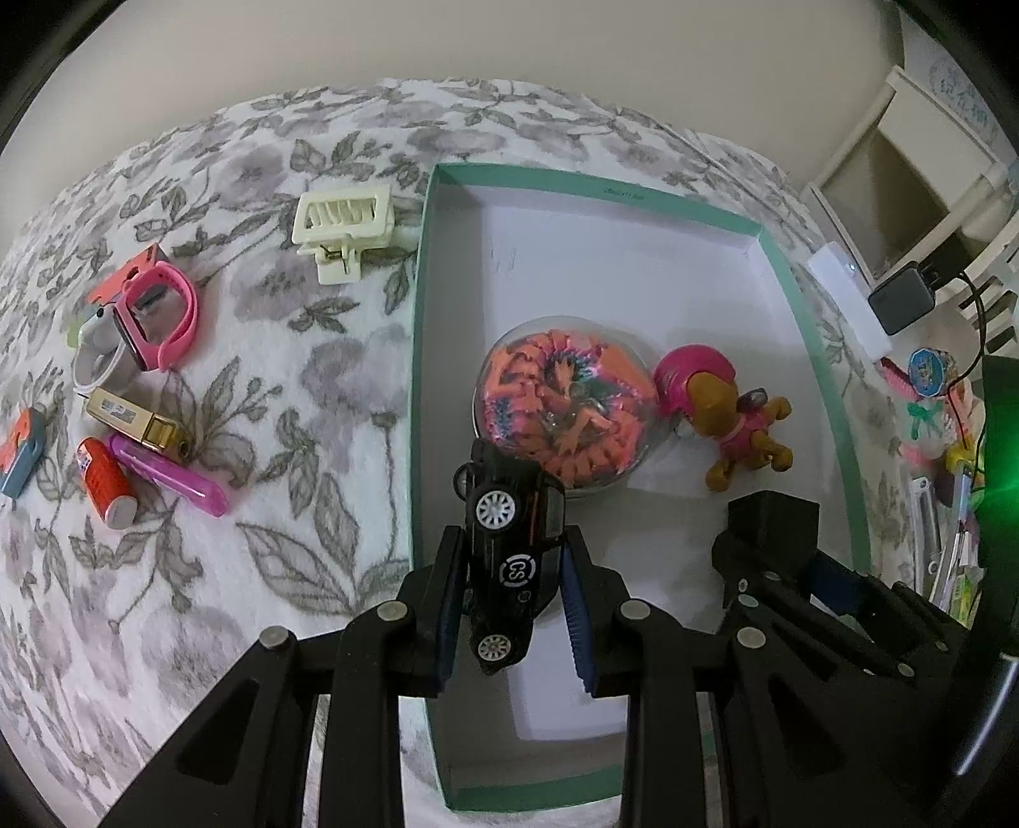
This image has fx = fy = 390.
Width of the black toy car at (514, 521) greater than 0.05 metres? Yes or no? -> no
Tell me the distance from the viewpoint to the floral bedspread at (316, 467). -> 15.0 centimetres
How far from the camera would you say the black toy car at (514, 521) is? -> 10.5 centimetres
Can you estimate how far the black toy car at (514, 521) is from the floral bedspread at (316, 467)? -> 9.4 centimetres
